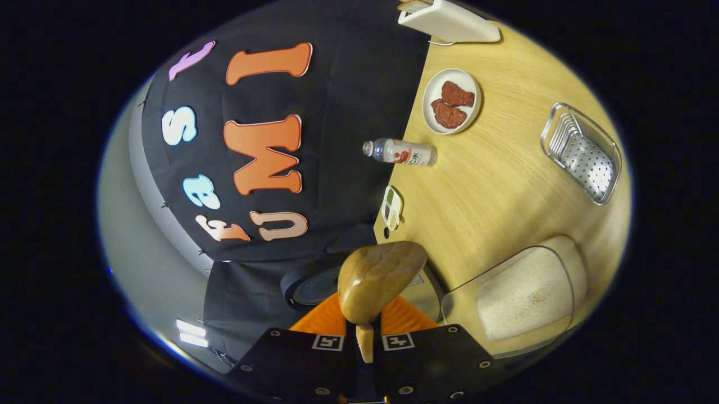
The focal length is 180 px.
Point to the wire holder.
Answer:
(584, 151)

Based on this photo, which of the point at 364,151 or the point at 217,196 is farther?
the point at 217,196

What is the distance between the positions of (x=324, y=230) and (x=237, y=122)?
77.7 cm

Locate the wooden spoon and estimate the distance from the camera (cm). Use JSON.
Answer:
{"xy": [379, 278], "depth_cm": 8.0}

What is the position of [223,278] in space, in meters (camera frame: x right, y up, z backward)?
(-0.995, -0.596, -0.916)

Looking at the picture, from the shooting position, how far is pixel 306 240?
3.436 ft

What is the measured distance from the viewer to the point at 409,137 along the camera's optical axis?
1.911ft

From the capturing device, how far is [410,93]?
0.49 metres

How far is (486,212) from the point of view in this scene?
0.29 m

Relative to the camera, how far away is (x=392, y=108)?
0.54m

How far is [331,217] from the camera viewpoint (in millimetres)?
924

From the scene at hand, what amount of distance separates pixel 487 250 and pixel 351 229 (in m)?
0.85

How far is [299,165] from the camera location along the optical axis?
66.0cm

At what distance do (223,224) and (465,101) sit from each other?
1.17 metres

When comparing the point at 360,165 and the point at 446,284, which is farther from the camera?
the point at 360,165

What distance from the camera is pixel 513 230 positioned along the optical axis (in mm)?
219

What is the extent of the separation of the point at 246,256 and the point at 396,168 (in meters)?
1.13

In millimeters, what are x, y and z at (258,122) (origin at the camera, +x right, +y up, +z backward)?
(-349, 325, -481)

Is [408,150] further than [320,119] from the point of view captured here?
No
